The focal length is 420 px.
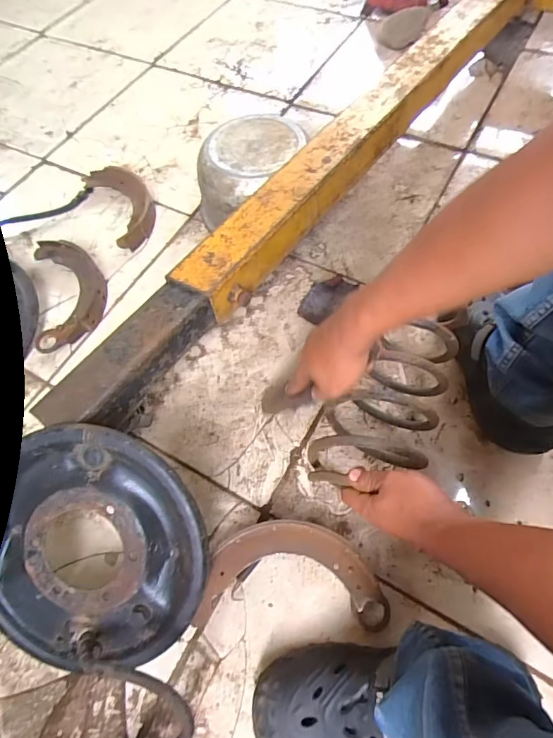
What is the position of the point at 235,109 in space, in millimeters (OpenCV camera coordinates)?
(-93, -584, 952)

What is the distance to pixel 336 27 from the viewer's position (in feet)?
3.619

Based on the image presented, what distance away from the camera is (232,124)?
72.8 centimetres

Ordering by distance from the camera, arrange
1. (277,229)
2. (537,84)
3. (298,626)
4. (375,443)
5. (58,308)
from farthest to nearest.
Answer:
1. (537,84)
2. (58,308)
3. (277,229)
4. (298,626)
5. (375,443)

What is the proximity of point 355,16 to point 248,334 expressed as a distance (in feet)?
3.376

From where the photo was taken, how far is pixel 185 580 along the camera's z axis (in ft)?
1.454

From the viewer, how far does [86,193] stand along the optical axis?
0.835m

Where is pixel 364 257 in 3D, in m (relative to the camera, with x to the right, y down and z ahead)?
(0.155, -0.196, 0.746)

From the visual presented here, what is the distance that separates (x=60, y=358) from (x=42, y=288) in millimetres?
156

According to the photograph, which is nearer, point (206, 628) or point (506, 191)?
point (506, 191)

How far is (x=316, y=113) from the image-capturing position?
0.955 m

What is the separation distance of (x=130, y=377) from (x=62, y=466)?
0.118m

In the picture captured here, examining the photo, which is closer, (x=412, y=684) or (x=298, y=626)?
(x=412, y=684)

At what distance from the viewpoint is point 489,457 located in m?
0.570

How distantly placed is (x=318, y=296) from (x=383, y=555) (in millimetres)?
395

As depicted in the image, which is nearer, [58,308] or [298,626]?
[298,626]

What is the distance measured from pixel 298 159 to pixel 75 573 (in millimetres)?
634

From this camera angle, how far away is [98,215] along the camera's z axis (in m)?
0.821

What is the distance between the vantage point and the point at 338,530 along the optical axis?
541 millimetres

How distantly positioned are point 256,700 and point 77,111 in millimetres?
1144

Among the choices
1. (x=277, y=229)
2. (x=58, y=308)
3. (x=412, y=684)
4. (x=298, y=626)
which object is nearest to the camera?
(x=412, y=684)

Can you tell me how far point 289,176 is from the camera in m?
0.606

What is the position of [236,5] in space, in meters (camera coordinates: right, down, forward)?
(-0.107, -0.975, 1.136)
